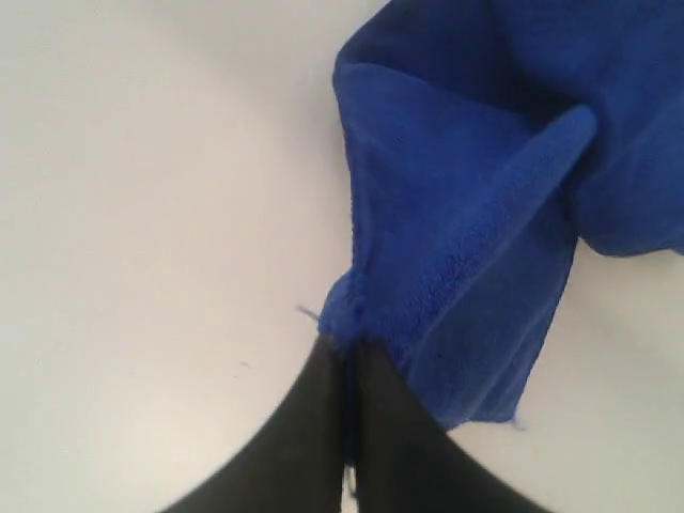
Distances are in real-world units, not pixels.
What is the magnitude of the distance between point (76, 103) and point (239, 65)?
11.9cm

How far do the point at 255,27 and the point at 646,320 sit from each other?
348mm

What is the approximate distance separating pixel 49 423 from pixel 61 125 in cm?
20.5

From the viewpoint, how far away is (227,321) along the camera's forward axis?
0.37 m

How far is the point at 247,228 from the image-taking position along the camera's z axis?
0.38 metres

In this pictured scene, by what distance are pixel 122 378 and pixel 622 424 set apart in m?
0.34

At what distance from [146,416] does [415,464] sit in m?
0.33

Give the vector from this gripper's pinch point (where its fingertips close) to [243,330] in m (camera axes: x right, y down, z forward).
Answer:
(-0.069, 0.036, 0.246)

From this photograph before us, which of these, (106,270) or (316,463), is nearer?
(316,463)

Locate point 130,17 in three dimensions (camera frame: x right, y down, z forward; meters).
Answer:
(-0.153, -0.157, 0.389)

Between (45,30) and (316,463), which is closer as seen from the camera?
(316,463)

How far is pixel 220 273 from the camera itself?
37.0 cm

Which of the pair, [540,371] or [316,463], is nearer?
[316,463]

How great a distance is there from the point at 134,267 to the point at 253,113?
0.453 ft

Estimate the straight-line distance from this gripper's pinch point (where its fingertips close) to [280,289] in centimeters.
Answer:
25.4

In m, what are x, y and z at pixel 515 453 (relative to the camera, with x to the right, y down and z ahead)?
(0.118, 0.148, 0.356)

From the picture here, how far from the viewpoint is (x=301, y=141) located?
1.253ft

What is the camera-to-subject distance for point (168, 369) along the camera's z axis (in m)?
0.36

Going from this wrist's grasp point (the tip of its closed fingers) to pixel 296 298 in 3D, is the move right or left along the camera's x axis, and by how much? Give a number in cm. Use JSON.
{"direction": "left", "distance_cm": 3.2}

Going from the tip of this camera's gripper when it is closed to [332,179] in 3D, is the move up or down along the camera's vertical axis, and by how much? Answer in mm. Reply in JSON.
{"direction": "up", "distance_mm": 71}

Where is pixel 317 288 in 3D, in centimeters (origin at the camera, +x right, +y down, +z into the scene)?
(-1.6, 3.9, 36.9)

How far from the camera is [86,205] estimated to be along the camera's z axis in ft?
1.22

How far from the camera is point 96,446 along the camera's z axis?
0.35 metres

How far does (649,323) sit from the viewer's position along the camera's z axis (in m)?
0.37

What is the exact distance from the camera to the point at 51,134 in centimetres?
37.7
